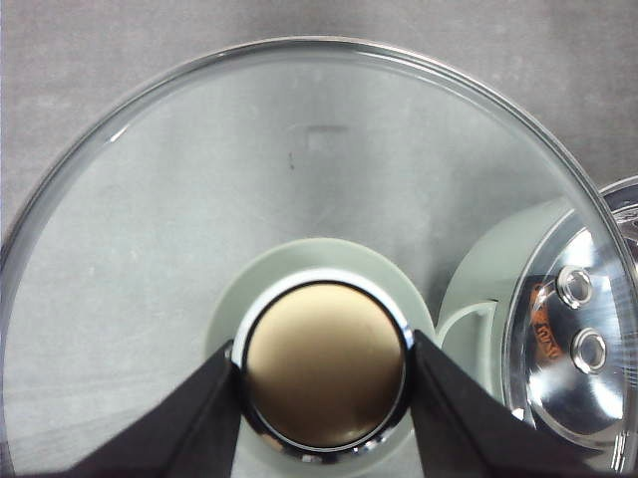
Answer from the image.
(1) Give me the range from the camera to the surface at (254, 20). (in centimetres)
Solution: Looks like 42.9 centimetres.
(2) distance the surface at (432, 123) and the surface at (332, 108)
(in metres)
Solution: Somewhere around 0.094 metres.
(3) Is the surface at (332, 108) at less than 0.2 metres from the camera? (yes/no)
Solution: No.
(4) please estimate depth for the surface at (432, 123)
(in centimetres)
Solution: It's about 42.2 centimetres away.
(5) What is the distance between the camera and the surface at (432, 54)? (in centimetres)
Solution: Approximately 43.2 centimetres.
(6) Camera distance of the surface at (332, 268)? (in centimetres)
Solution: The depth is 11.7 centimetres.
